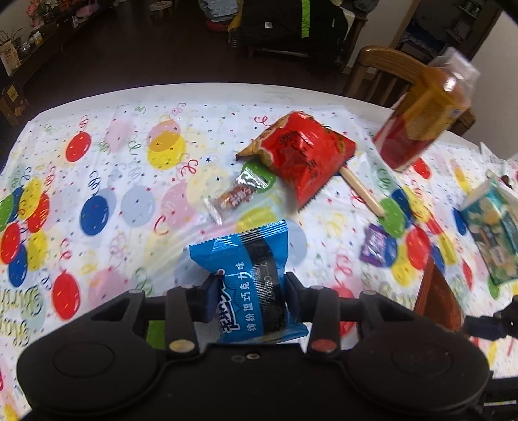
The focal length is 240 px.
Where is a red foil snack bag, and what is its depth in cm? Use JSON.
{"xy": [301, 151], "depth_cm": 20.5}
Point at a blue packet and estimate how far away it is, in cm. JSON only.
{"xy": [252, 257], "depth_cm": 14.0}
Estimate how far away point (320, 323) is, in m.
0.073
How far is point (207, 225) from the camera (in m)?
0.220
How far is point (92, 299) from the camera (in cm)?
17.6
